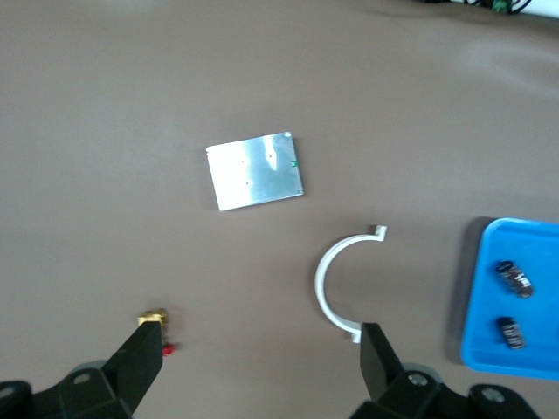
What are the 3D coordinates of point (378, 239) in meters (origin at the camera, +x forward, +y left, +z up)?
(0.546, -0.155, -0.043)

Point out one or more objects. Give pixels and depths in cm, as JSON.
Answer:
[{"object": "white curved bracket", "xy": [320, 284], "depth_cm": 55.1}, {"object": "metal plate", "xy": [255, 170], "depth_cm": 51.8}, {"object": "tray", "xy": [485, 293], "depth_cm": 58.4}, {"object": "brass valve", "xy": [154, 314], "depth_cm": 54.9}]

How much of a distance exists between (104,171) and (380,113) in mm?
460

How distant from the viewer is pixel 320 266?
552 millimetres

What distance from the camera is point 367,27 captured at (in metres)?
0.54

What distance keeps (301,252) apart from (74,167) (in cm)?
39.4

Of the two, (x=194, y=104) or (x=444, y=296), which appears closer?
(x=194, y=104)

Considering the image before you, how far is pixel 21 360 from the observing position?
0.56 meters

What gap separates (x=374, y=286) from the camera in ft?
1.90

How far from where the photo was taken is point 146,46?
532 millimetres

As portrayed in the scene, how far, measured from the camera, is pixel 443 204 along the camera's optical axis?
1.878 feet

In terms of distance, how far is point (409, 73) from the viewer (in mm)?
552

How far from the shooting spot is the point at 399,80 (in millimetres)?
553

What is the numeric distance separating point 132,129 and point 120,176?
78 mm

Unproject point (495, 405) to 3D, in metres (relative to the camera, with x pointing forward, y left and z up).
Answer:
(0.091, -0.058, -0.052)

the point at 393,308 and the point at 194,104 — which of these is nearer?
the point at 194,104

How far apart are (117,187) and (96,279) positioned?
158 mm
